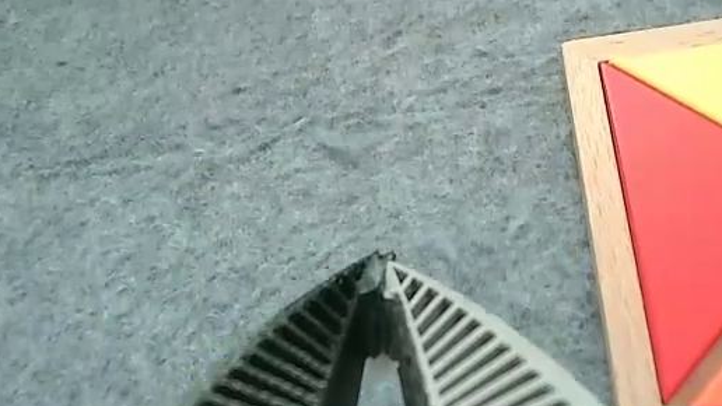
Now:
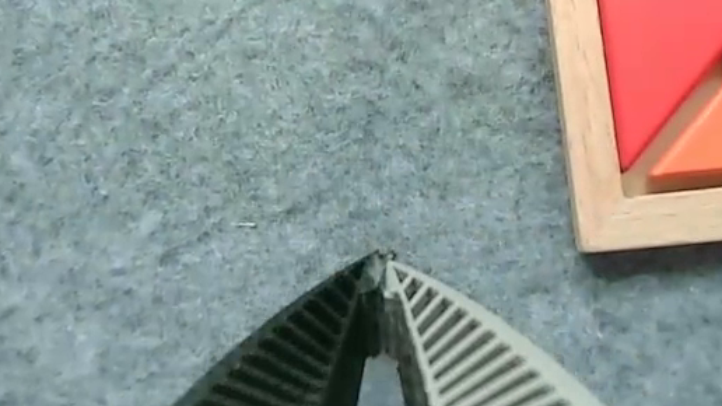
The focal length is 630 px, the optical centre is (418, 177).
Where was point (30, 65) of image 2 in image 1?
[160, 281]
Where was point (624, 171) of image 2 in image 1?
[666, 404]
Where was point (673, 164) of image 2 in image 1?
[710, 400]
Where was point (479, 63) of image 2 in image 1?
[535, 300]
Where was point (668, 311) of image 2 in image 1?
out of view
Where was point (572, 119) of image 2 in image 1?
[619, 355]
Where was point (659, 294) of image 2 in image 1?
out of view
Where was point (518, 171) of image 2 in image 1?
hidden
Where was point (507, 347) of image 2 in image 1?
on the gripper
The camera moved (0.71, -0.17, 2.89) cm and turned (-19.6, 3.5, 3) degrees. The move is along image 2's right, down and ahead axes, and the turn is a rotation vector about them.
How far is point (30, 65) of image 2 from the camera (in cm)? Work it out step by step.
In image 1: (160, 281)
Lens distortion: small
With the camera's turn undone = (160, 281) rotated by (19.6, -3.5, -3) degrees = (114, 78)
Parallax in x = 114 - 30 = 84 px
Pixels from centre = 114 - 418 = -304 px
Depth = (focal length * move right - pixels from centre * move ahead) / parallax = (630 * 0.71 - (-304) * 2.89) / 84 = (447.3 - (-878.56)) / 84 = 1325.86 / 84 = 15.8 cm
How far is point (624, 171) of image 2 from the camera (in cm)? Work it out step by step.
In image 1: (666, 404)
Lens distortion: small
With the camera's turn undone = (666, 404) rotated by (19.6, -3.5, -3) degrees = (615, 166)
Parallax in x = 615 - 624 = -9 px, too small to triangulate
Depth by eye ~ 12.5 cm
